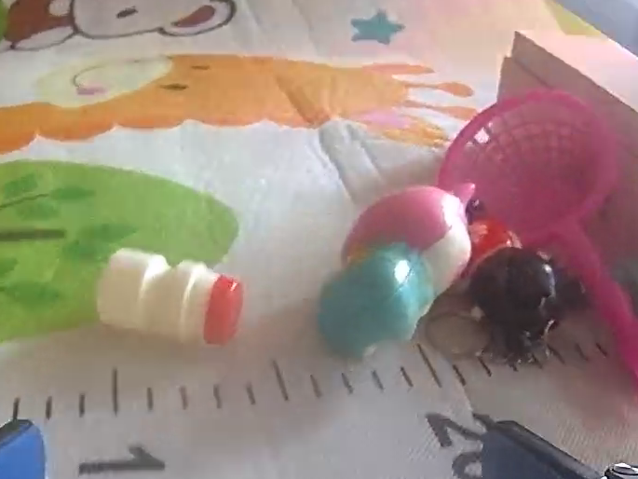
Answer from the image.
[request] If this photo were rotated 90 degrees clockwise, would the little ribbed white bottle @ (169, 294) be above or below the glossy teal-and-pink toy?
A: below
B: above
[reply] B: above
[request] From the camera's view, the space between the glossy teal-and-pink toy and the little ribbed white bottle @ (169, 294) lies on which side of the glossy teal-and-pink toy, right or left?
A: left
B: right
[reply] A: left
